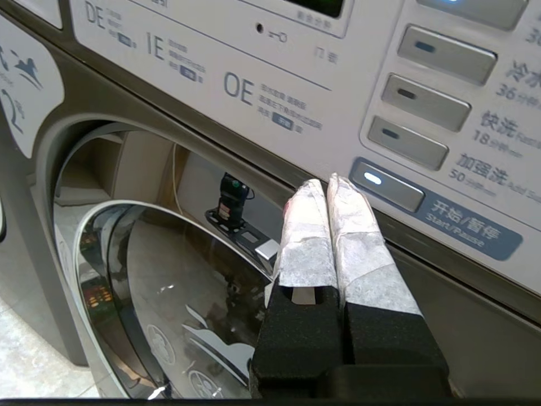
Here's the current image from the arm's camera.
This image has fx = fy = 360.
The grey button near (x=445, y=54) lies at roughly 11.3 centimeters from the camera.
